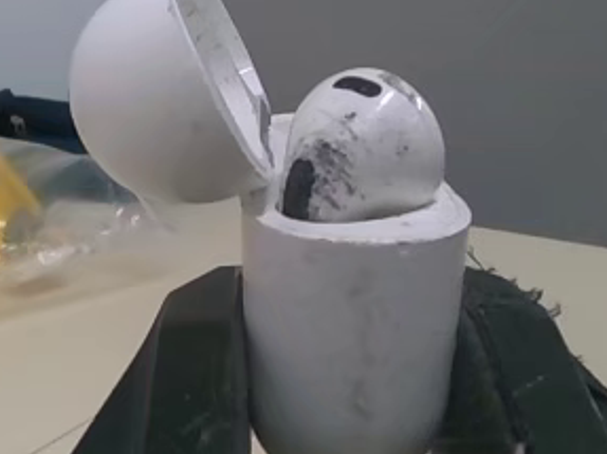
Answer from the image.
**How far is the lid at pixel (155, 83) from where the picture was taken?**
approx. 70 millimetres

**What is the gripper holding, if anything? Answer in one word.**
case

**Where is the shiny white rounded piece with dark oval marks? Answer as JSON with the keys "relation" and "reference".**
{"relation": "in", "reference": "open white case"}

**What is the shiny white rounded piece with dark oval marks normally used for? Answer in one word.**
listening

**From the camera, how far is the earbud case at pixel (354, 349)?**
approx. 72 millimetres

**Depth reading at pixel (438, 366)?**
approx. 76 millimetres

**What's the depth of pixel (299, 193) in this frame?**
approx. 72 millimetres

